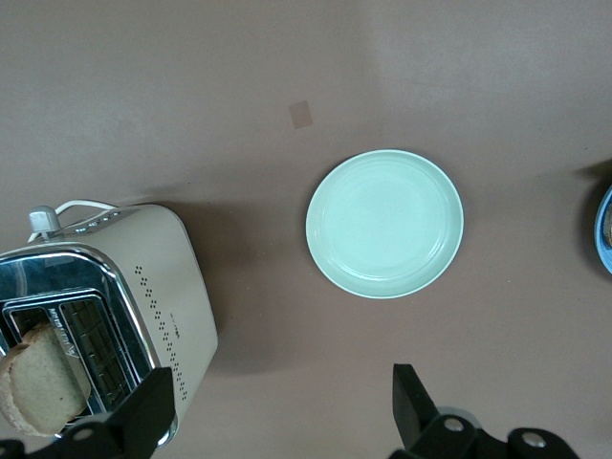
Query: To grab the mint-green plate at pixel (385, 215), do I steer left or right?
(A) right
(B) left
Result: A
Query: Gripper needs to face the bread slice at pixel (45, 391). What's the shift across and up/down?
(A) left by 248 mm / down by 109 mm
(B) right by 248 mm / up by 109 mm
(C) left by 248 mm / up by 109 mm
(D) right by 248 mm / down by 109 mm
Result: A
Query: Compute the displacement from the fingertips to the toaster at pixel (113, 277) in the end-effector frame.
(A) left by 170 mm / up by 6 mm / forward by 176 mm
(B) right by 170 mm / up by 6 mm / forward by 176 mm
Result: A
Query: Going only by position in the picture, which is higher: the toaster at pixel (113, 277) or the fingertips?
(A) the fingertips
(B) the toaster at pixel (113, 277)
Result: B
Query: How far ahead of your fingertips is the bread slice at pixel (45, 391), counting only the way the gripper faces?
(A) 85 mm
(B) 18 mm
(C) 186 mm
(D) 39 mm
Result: C
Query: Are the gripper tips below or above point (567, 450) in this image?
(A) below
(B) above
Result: B
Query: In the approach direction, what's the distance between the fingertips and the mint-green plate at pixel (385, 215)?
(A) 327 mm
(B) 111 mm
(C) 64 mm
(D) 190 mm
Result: A
